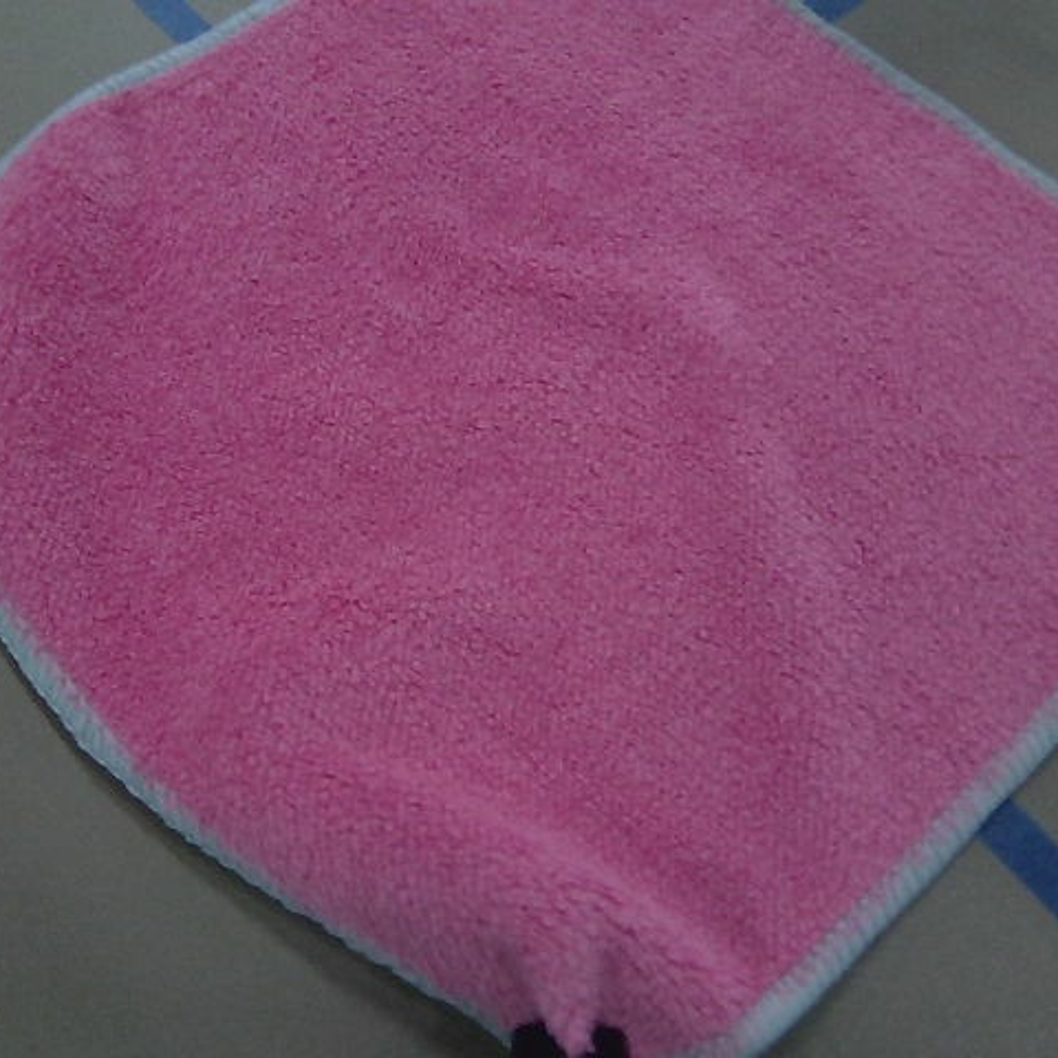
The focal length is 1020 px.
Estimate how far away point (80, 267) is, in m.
0.22
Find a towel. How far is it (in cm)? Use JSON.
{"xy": [569, 472], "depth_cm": 20.4}
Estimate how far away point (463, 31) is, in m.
0.26
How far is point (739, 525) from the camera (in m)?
0.20
